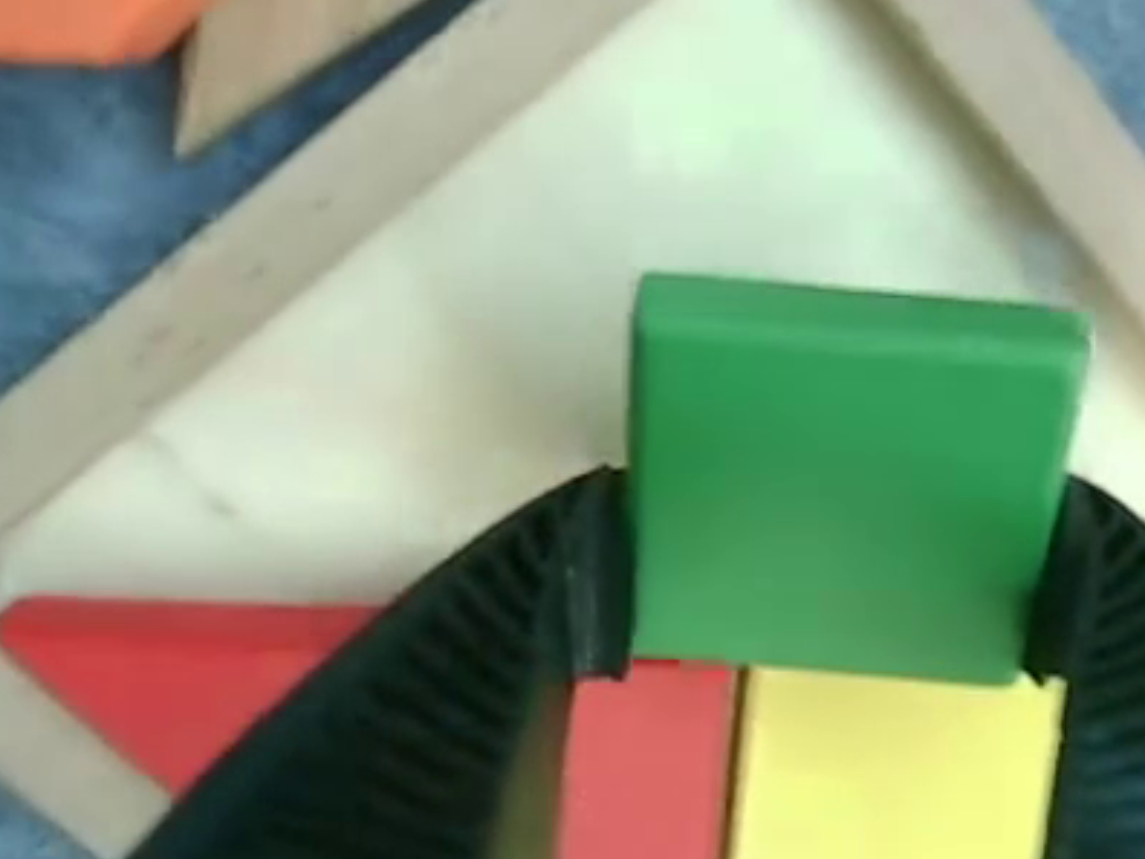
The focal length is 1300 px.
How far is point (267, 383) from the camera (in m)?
0.121
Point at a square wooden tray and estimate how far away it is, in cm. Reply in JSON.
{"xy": [1016, 108], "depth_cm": 12.0}
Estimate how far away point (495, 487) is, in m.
0.126
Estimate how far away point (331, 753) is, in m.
0.087
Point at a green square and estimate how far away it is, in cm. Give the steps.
Location: (854, 443)
Endpoints: (629, 463), (1059, 498)
Size in pixels = √((1059 − 629)² + (498 − 463)²) = 431 px
Real size ≈ 3.5 cm
Distance = focal length × real size ÷ size in pixels = 1300 × 3.5 ÷ 431 = 10.6 cm
